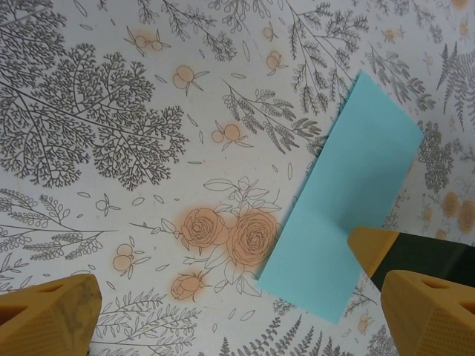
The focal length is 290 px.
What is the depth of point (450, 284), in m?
0.079
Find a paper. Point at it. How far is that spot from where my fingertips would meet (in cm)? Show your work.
Where the fingertips would meet: at (240, 286), depth ≈ 9.3 cm
Paper: at (344, 215), depth ≈ 25.0 cm
Ahead = object depth - fingertip depth = 25.0 - 9.3 = 15.7 cm
Right of the fingertips ≈ 9.3 cm
Down from the fingertips ≈ -0.3 cm
Distance = √(ahead² + right² + down²) = √(15.7² + 9.3² + (-0.3)²) = 18.3 cm
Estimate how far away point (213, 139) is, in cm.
19.3
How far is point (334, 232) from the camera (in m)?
0.246
